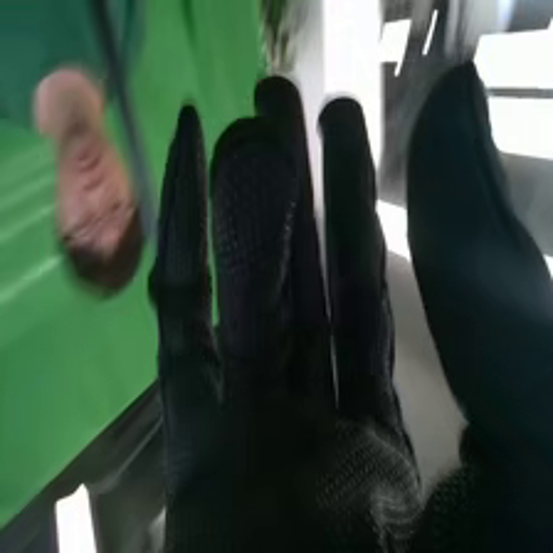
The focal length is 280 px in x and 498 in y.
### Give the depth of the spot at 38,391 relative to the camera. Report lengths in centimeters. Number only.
96.3

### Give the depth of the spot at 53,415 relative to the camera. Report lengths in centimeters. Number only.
100.7

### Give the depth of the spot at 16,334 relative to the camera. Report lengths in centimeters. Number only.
89.5

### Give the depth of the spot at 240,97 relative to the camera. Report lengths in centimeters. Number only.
139.1

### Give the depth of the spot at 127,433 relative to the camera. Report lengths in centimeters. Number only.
216.3

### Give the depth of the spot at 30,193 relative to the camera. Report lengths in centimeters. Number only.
85.2

